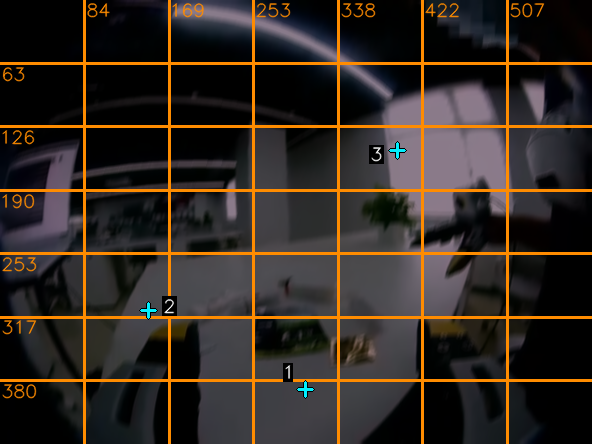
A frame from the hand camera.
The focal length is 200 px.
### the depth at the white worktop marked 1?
0.18 meters

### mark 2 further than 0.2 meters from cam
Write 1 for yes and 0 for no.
1

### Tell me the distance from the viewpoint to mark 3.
2.37 meters

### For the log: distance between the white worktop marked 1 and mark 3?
2.88 meters

